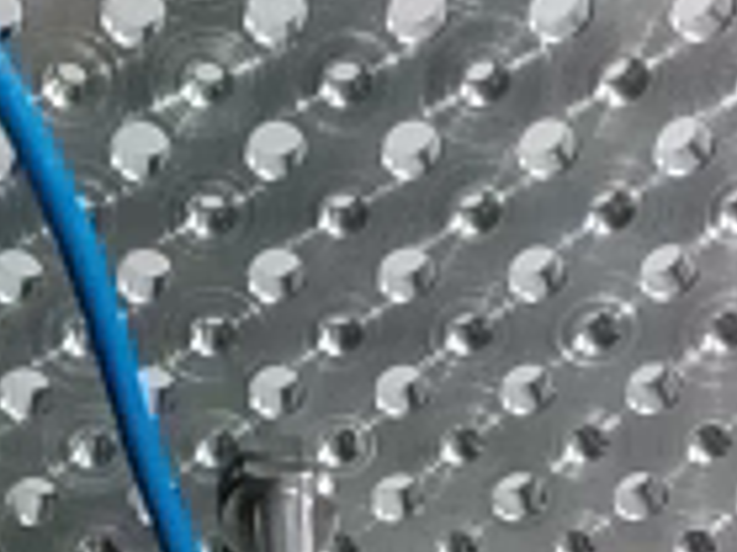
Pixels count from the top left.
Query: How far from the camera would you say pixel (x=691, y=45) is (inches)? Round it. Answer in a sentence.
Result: That's 9 inches.
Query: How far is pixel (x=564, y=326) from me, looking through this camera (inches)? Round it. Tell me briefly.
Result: Approximately 10 inches.
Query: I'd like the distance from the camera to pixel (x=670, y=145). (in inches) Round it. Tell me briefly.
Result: 10 inches or so.
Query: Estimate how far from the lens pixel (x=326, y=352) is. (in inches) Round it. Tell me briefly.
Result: About 10 inches.
